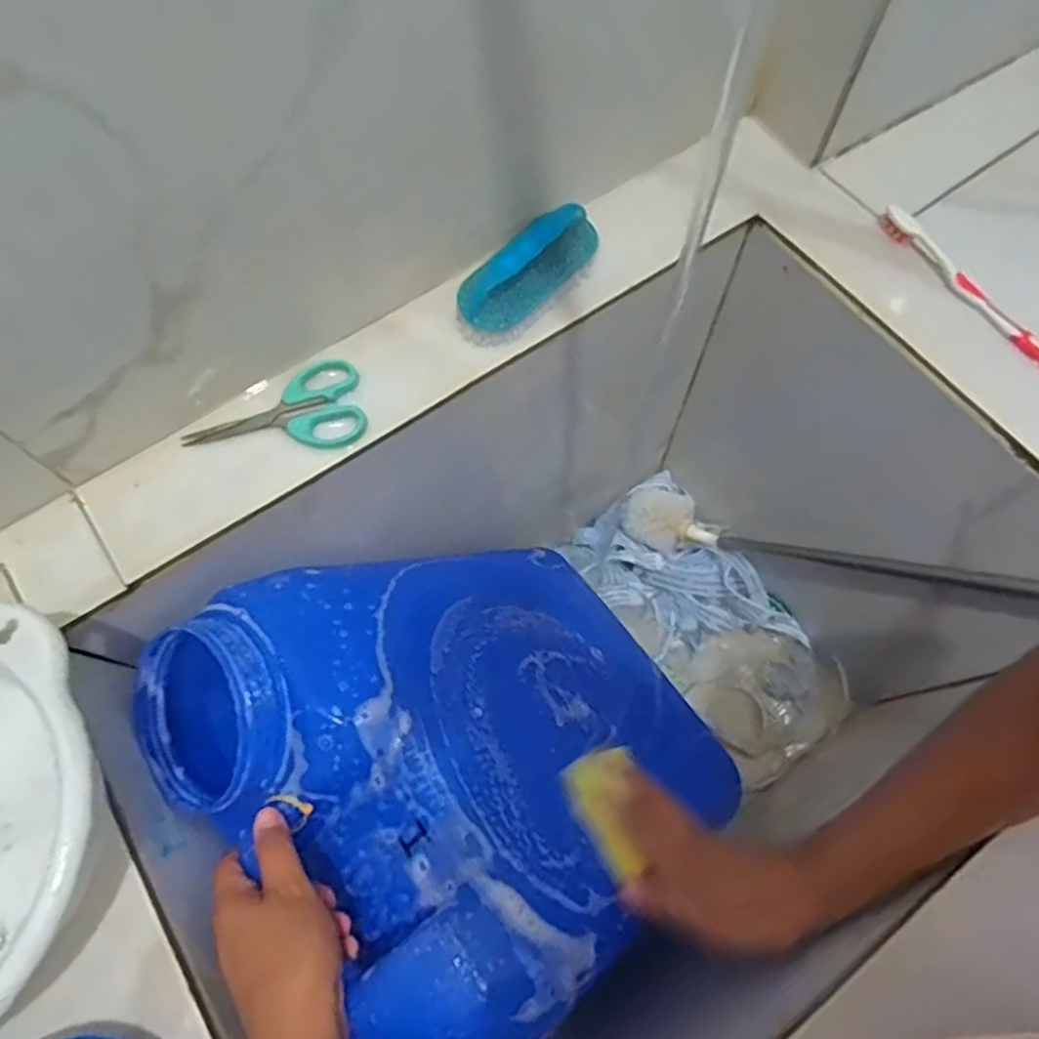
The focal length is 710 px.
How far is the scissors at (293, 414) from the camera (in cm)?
48.3
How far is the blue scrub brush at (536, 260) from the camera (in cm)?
50.2
